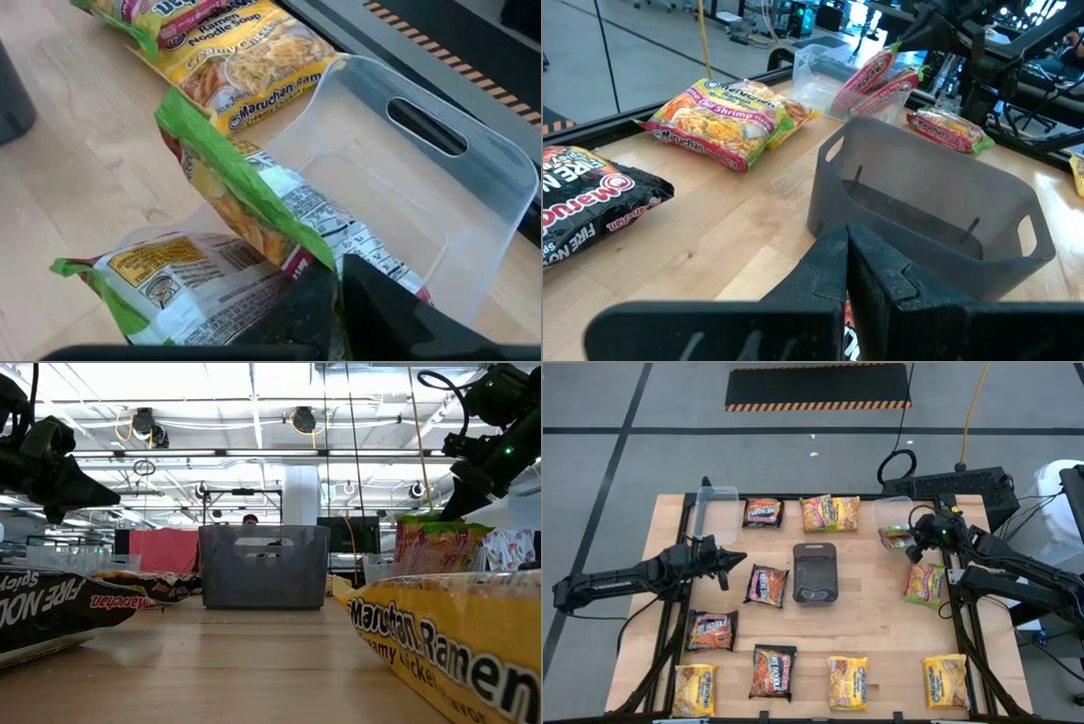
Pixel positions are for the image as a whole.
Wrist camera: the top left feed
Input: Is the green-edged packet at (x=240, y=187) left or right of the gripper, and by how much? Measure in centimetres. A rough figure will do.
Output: left: 3 cm
